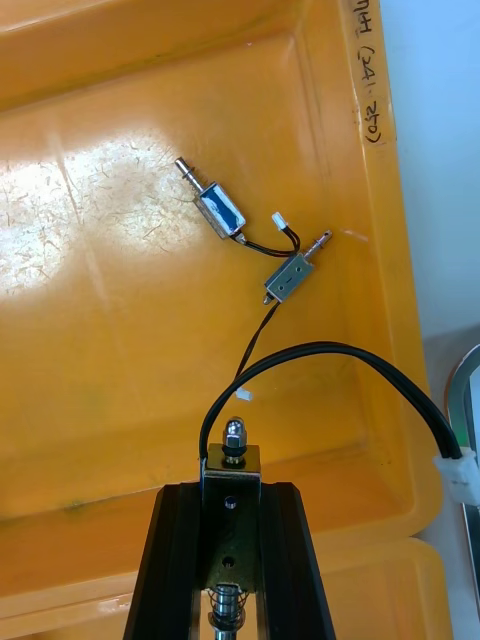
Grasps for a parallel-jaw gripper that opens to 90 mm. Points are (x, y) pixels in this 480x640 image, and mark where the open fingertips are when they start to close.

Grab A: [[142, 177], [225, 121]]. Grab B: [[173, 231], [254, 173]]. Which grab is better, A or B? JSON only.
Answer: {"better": "B", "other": "slips"}

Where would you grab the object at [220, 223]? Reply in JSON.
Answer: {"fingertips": [[186, 224], [240, 181]]}

